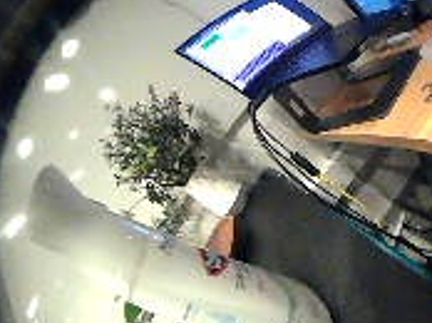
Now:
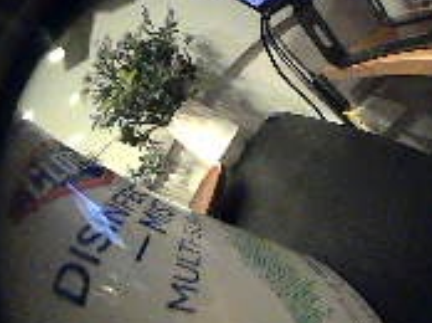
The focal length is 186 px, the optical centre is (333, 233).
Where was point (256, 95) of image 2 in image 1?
[251, 153]
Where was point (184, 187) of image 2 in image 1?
[198, 231]
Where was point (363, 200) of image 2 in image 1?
[317, 248]
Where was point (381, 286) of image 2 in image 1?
[323, 289]
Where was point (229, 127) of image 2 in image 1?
[233, 188]
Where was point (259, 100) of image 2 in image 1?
[253, 157]
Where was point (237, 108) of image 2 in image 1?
[236, 165]
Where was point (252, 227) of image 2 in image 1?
[261, 264]
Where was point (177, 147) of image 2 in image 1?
[189, 200]
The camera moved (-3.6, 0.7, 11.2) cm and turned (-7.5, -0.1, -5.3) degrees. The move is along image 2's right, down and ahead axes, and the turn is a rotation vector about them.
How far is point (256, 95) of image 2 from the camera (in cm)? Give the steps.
Match in image 1: (251, 153)
Lens distortion: too large to triangulate
Depth ~ 38.5 cm
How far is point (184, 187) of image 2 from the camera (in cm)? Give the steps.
Match in image 1: (198, 231)
Lens distortion: too large to triangulate
Depth ~ 42.7 cm
